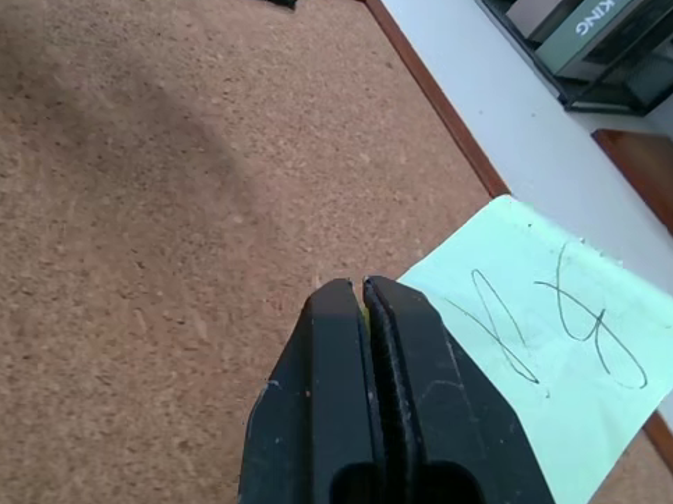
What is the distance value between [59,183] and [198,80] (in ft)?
0.282

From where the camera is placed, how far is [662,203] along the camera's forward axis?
0.458 meters

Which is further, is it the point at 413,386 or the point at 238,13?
the point at 238,13

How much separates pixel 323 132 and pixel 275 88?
31mm

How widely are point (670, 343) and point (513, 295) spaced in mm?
34

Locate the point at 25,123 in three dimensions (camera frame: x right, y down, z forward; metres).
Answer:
(-0.098, -0.041, 0.165)

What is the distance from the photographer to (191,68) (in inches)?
8.89

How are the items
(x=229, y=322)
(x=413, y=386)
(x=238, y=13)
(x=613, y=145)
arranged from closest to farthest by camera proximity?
(x=413, y=386) < (x=229, y=322) < (x=238, y=13) < (x=613, y=145)

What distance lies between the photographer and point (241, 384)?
0.155 m

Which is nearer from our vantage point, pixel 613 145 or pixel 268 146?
pixel 268 146

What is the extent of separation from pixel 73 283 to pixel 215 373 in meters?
0.046

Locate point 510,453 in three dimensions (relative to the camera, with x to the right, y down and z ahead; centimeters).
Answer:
(1.9, 2.3, 6.2)

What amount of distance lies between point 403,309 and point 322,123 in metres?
0.185

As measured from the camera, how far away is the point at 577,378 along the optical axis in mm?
115

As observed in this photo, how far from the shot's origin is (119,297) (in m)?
0.150

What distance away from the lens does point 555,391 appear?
4.45 inches

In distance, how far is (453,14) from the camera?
1.638 ft

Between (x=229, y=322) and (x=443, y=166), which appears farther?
(x=443, y=166)

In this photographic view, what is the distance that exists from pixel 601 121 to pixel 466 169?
30.6 centimetres

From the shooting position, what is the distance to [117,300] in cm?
14.9

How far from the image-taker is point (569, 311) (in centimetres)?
11.8

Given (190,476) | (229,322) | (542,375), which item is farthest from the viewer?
(229,322)

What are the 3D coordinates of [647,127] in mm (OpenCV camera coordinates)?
(338, -136, 610)
